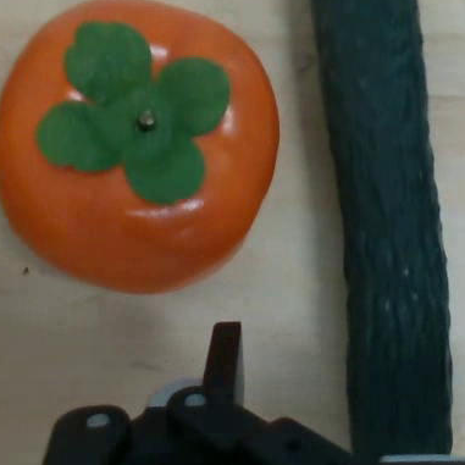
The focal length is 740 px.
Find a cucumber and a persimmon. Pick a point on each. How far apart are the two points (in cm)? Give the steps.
Cucumber: pixel (364, 4), depth ≈ 24.7 cm
Persimmon: pixel (137, 138), depth ≈ 20.3 cm
Difference in the image plane ≈ 8.4 cm
Depth difference = 24.7 - 20.3 = 4.4 cm
Distance = √(difference in the image plane² + depth difference²) = √(8.4² + 4.4²) = 9.5 cm
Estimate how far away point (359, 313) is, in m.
0.230
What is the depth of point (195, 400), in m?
0.140
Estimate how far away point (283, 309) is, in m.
0.253
